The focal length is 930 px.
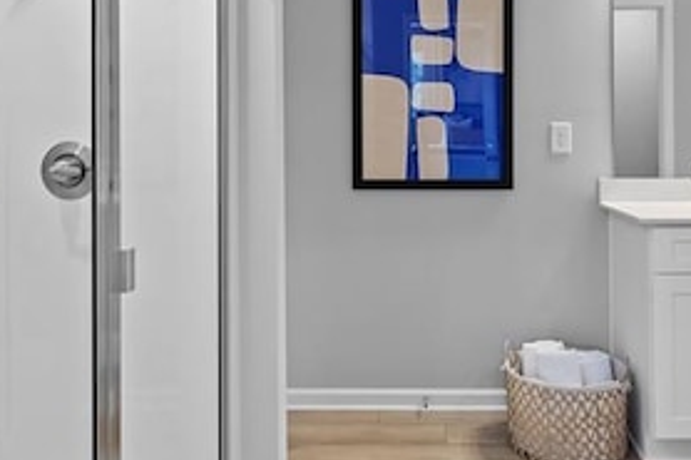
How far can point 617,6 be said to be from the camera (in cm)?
365

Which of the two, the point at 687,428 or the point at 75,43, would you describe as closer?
the point at 75,43

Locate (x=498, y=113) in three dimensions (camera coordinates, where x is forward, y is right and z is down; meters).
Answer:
(3.72, 0.63, -0.48)

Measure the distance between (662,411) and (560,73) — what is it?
138 centimetres

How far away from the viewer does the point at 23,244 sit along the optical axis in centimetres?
154

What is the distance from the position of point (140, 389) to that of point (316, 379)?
6.88 feet

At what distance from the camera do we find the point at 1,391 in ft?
4.97

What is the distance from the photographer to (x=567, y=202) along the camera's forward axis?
3751mm

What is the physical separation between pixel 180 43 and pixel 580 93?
2.12 metres

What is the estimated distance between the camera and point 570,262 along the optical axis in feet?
12.4

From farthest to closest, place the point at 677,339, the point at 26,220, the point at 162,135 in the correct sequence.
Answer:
the point at 677,339
the point at 162,135
the point at 26,220

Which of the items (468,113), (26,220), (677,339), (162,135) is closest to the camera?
(26,220)

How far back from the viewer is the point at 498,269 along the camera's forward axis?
12.5 feet

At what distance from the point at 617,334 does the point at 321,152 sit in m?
1.39

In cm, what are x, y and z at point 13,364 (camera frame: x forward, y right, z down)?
(153, -52, 21)

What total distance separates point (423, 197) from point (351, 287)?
475mm

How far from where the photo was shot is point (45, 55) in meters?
1.52

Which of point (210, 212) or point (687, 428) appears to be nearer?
point (210, 212)

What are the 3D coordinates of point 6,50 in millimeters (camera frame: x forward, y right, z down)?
(1470, -532, -284)

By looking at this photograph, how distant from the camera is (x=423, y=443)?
3.45 metres

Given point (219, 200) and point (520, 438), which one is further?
point (520, 438)

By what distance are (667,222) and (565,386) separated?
66cm

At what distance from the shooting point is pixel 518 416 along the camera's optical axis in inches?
131
